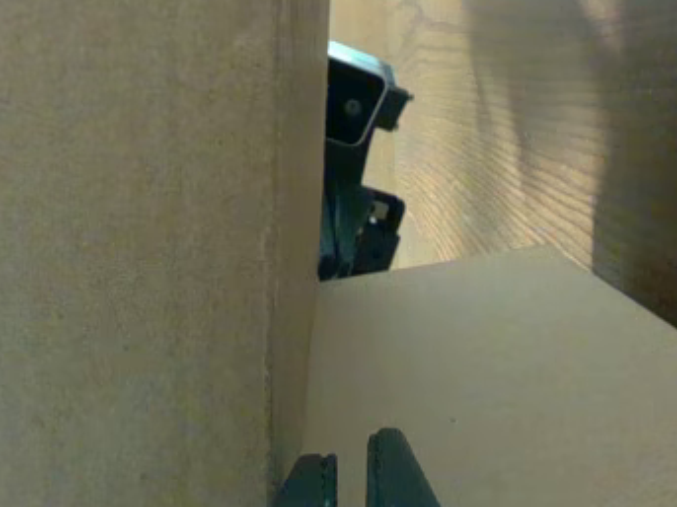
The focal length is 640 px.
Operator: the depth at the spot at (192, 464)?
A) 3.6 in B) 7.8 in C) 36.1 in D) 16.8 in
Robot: A)
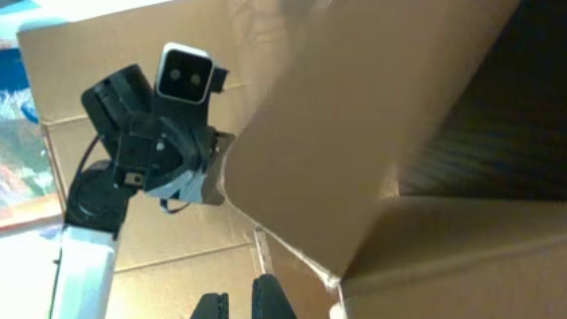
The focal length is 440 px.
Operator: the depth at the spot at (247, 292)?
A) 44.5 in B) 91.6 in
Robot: A)
